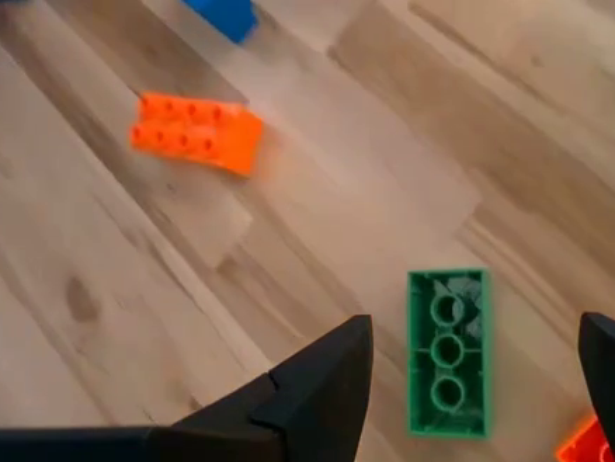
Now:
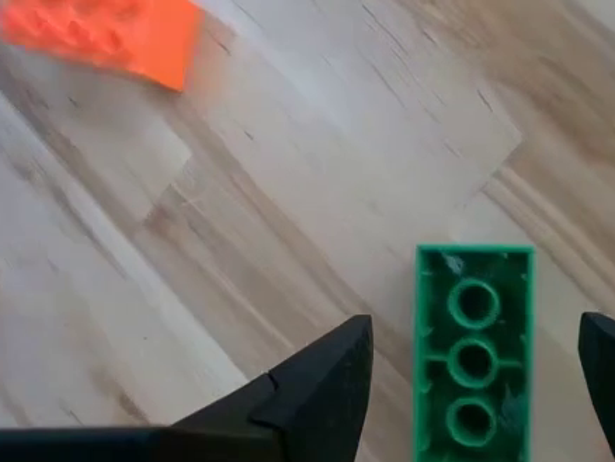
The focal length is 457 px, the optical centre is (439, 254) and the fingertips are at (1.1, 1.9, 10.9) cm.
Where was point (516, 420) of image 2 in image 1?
[477, 389]
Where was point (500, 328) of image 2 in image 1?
[466, 325]
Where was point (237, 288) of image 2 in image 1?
[283, 315]
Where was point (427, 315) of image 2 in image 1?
[417, 321]
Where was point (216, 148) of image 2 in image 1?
[270, 214]
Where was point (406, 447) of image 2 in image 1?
[399, 420]
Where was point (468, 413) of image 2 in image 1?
[445, 388]
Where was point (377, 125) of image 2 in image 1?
[381, 194]
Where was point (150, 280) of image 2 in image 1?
[218, 311]
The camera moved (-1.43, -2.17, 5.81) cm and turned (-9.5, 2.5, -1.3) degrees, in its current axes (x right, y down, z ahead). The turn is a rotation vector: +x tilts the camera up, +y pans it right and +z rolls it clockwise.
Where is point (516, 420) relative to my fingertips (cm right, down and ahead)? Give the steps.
In image 1: (477, 389)
Lens distortion: small
Corrected for the turn = (477, 389) rotated by (9.5, -2.5, 1.3) degrees = (454, 310)
Disparity in y = 310 - 420 = -110 px
Pixels from centre = 310 - 254 = 56 px
Depth = (focal length * move down - pixels from centre * move ahead) / disparity = (457 * (-2.17) - 56 * 5.81) / (-110) = (-991.69 - 325.36) / (-110) = -1317.05 / (-110) = 12.0 cm
Right of the camera = (x - centre x) * depth / focal length = (516 - 439) * 12.0 / 457 = 2.0 cm
Down from the camera = (y - centre y) * depth / focal length = (420 - 254) * 12.0 / 457 = 4.4 cm
From the fingertips = (right, down, depth) - fingertips = (2.0, 4.4, 12.0) - (1.1, 1.9, 10.9) = (0.9, 2.5, 1.1) cm
If I closed now, would that point be between the fingertips? no
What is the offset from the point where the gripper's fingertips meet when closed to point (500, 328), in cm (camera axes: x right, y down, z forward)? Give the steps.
In image 1: (466, 325)
Lens distortion: small
Corrected for the turn = (466, 325) rotated by (9.5, -2.5, 1.3) degrees = (445, 249)
Disparity in y = 249 - 328 = -79 px
Pixels from centre = 249 - 254 = -5 px
Depth = (focal length * move down - pixels from centre * move ahead) / disparity = (457 * (-2.17) - (-5) * 5.81) / (-79) = (-991.69 - (-29.05)) / (-79) = -962.64 / (-79) = 12.2 cm
Right of the camera = (x - centre x) * depth / focal length = (500 - 439) * 12.2 / 457 = 1.6 cm
Down from the camera = (y - centre y) * depth / focal length = (328 - 254) * 12.2 / 457 = 2.0 cm
From the fingertips = (right, down, depth) - fingertips = (1.6, 2.0, 12.2) - (1.1, 1.9, 10.9) = (0.5, 0.1, 1.3) cm
If I closed now, would that point be between the fingertips? maybe
